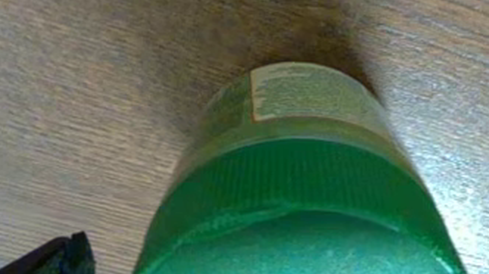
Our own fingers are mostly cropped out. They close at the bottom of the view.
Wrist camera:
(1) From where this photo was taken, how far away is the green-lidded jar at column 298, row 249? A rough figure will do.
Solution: 7 cm
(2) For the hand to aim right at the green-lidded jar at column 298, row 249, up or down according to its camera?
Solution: up
